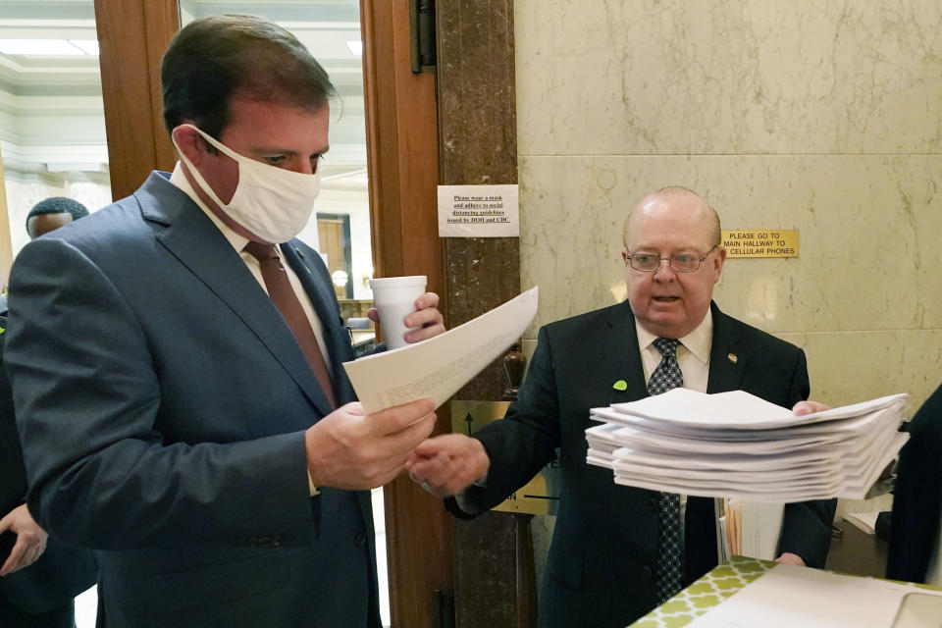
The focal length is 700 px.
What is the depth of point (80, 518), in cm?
71.0
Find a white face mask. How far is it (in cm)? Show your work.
Pixel: (264, 195)
Edges: (174, 144), (309, 219)
Apparent size = sqrt((309 - 174)^2 + (219 - 144)^2) = 154 px
Physical size ≈ 19.6 cm
Distance = focal length * physical size / apparent size = 700 * 19.6 / 154 = 89.1 cm
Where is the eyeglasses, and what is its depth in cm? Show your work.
Pixel: (671, 261)
Edges: (628, 262), (712, 251)
Apparent size = sqrt((712 - 628)^2 + (262 - 251)^2) = 85 px
Physical size ≈ 14.3 cm
Distance = focal length * physical size / apparent size = 700 * 14.3 / 85 = 117.8 cm
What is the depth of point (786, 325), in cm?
159.5
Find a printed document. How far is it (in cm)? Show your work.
Pixel: (440, 358)
Edges: (357, 395), (536, 313)
Apparent size = sqrt((536 - 357)^2 + (395 - 313)^2) = 197 px
Physical size ≈ 19.4 cm
Distance = focal length * physical size / apparent size = 700 * 19.4 / 197 = 68.9 cm
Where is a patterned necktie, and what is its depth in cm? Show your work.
Pixel: (667, 500)
Edges: (665, 338), (667, 599)
Apparent size = sqrt((667 - 665)^2 + (599 - 338)^2) = 261 px
Physical size ≈ 40.8 cm
Distance = focal length * physical size / apparent size = 700 * 40.8 / 261 = 109.4 cm
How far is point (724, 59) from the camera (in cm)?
153.3
